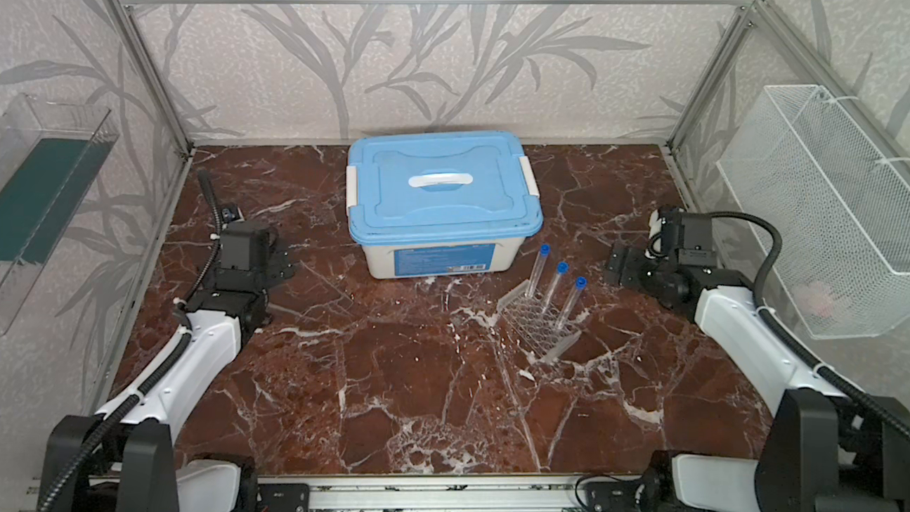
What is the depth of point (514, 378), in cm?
88.5
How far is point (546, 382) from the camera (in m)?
0.878
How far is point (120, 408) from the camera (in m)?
0.442
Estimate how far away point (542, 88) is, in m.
1.174
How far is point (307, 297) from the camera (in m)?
0.985
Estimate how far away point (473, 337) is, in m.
0.933
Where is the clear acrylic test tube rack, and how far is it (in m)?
(544, 334), 0.907 m
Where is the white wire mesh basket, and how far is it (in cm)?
(852, 247), 64.3 cm
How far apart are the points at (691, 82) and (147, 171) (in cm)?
121.8
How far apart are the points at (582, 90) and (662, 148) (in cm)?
26.6
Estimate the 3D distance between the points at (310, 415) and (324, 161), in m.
0.567
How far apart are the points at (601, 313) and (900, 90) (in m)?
0.551
